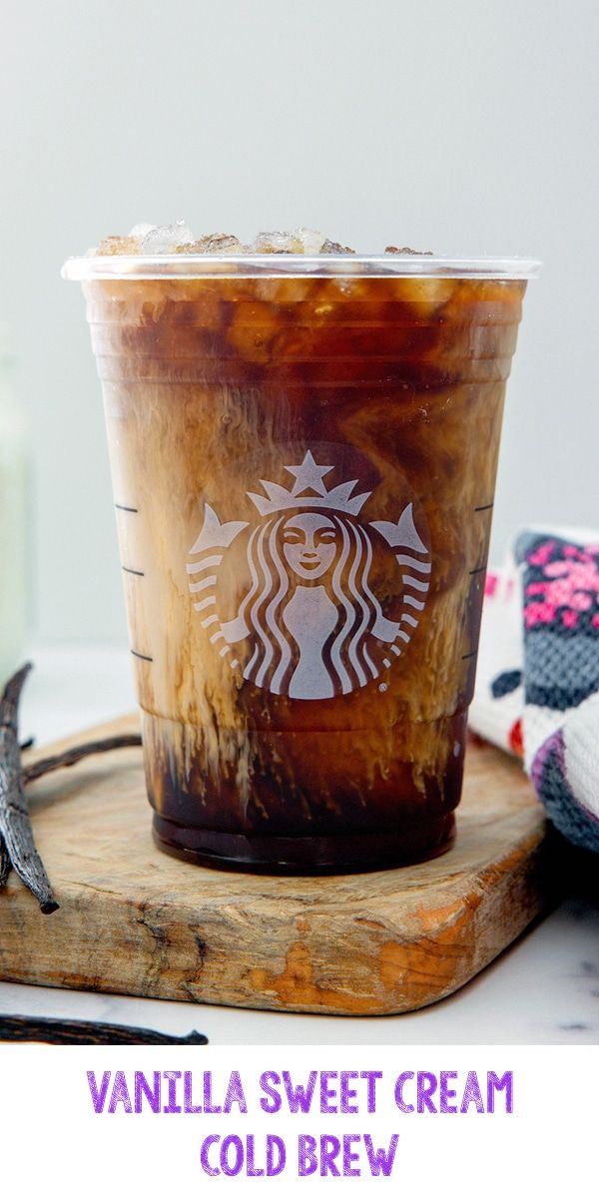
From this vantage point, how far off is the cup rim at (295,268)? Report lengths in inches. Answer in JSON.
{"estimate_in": 16.8}

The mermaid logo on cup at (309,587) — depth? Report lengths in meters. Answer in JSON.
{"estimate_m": 0.443}

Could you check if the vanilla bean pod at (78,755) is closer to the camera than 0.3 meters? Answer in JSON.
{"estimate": false}

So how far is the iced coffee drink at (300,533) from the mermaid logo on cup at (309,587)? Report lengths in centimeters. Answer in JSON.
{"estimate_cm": 1.2}

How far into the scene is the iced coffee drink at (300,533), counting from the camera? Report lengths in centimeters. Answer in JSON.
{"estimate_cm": 43.9}

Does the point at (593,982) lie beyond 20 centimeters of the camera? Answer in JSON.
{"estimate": true}

